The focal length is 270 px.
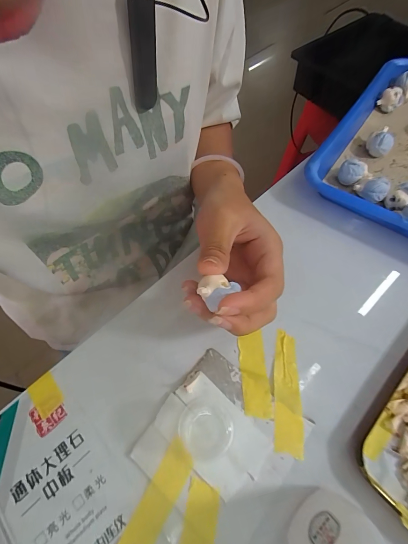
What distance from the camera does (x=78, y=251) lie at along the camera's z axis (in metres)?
0.285

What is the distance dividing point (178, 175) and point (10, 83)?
0.495 feet

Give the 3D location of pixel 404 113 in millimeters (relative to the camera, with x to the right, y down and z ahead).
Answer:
(246, -196, 337)

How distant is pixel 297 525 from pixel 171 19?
33.7 cm

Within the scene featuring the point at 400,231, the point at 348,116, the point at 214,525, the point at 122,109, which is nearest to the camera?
the point at 214,525

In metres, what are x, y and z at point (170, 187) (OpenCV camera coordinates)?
(-0.036, -0.091, 0.294)

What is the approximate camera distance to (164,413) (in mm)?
195

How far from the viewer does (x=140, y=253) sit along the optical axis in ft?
1.100

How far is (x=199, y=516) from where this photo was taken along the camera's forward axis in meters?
0.169

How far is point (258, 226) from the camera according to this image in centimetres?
19.6

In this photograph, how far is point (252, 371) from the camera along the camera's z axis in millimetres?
206

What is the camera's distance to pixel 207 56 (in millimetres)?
237

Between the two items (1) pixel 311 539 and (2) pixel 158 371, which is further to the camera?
(2) pixel 158 371

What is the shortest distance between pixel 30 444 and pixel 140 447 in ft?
0.257

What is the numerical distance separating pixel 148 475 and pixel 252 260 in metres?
0.158

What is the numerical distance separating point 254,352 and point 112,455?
0.123 metres

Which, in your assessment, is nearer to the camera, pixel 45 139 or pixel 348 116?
pixel 45 139

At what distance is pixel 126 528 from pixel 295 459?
0.378 ft

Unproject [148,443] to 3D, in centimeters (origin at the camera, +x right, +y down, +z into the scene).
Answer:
(-3.8, 11.6, 18.6)

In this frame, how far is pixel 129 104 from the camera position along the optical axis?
21.0 centimetres

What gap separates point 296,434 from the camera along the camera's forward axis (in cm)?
18.6

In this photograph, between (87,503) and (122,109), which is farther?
(122,109)

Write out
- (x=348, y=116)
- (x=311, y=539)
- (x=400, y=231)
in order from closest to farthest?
(x=311, y=539)
(x=400, y=231)
(x=348, y=116)
